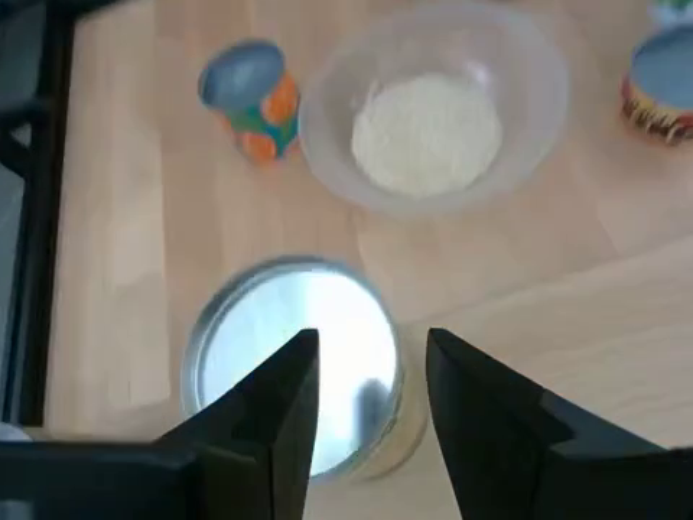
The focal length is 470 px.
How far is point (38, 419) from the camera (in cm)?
31.8
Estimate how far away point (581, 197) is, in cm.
27.9
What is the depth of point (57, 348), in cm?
34.3
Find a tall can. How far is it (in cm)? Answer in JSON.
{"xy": [247, 88], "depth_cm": 31.2}
